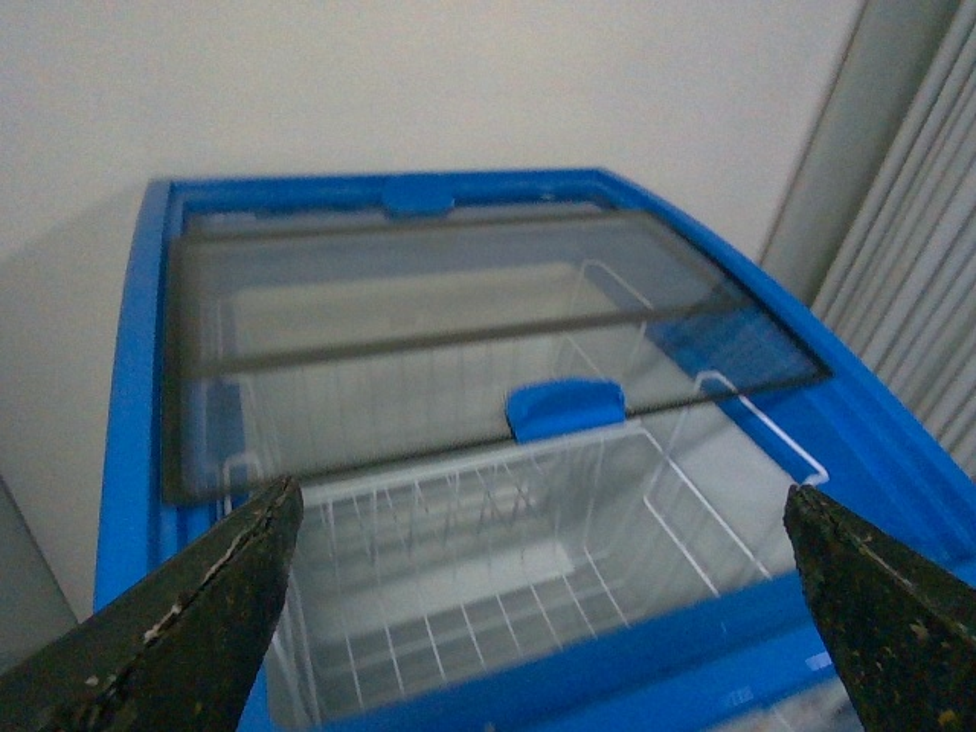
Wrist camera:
What's the straight-line gap from fingertip to the fridge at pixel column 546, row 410?
29 centimetres
